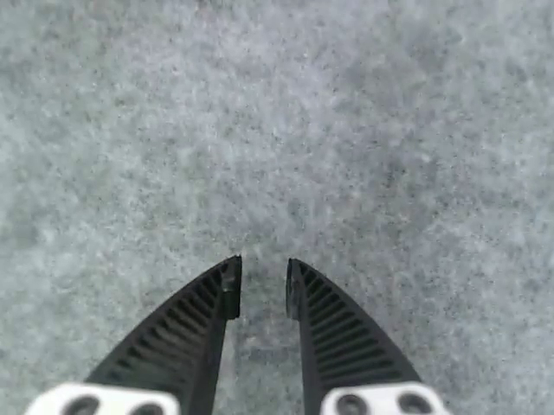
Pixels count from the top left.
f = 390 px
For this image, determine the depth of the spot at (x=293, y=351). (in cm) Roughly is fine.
13 centimeters

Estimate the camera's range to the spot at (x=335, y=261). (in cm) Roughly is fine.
14 centimeters

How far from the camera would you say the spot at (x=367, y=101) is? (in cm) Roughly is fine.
15 centimeters

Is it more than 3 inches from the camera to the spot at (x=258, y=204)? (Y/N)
Y

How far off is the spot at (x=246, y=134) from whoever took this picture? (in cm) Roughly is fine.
14 centimeters

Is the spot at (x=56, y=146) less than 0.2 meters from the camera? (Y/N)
Y

